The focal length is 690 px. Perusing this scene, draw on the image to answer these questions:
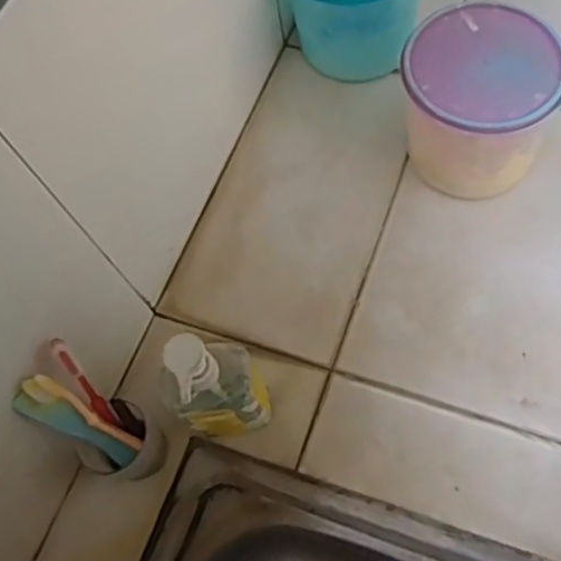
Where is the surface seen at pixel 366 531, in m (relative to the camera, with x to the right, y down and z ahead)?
(0.084, 0.232, 0.645)

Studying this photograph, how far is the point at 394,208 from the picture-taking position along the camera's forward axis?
2.541 feet

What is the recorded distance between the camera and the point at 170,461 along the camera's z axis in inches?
27.47

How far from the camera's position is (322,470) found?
0.676m

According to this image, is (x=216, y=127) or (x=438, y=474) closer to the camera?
(x=438, y=474)

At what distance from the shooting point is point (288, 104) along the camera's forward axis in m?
0.849

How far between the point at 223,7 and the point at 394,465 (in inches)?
22.64

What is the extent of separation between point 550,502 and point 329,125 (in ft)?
1.579

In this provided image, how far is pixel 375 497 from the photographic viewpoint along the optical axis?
660mm

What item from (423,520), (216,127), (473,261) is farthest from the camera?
(216,127)

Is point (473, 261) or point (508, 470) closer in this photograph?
point (508, 470)

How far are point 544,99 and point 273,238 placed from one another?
1.066ft

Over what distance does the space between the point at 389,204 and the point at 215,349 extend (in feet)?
0.940

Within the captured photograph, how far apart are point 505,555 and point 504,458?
86mm

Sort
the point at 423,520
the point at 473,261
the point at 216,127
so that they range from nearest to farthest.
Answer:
the point at 423,520 < the point at 473,261 < the point at 216,127

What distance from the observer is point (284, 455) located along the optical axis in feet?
2.239

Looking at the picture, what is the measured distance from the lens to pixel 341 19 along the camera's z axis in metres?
0.810

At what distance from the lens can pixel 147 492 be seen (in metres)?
0.689

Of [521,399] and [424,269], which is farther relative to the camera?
[424,269]

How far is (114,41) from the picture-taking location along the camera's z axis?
764 mm

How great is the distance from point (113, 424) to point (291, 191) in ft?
1.069

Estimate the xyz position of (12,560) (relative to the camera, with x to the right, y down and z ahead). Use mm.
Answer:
(-231, 246, 649)

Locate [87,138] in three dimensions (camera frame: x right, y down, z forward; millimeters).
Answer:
(-196, -149, 732)
